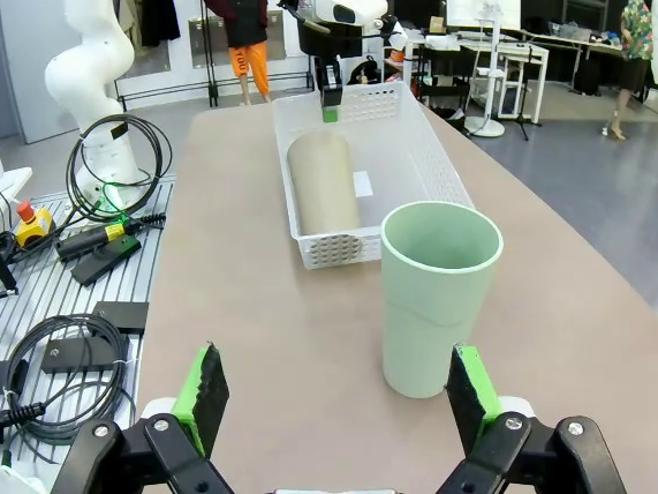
Depth relative to the camera, the green cup vs the basket at (385,127): closer or farther?
Answer: Closer.
Does the green cup span more than 30 millimeters in width? Return a boolean.
Answer: True
In camera depth, does carrying the green cup to the metal grille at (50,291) take it farther from the lens or closer to the lens?
Answer: Farther.
Horizontal direction for moving the basket at (385,127) to the metal grille? (left/right)
Answer: Left.
relative to the metal grille, is the green cup left or right in the picture?
Answer: Right.
In screen terms, is the basket at (385,127) up or down from the metal grille?
Answer: Up.
Compared to the basket at (385,127), which way vertically is the green cup in the image, down or up?
Answer: Down.
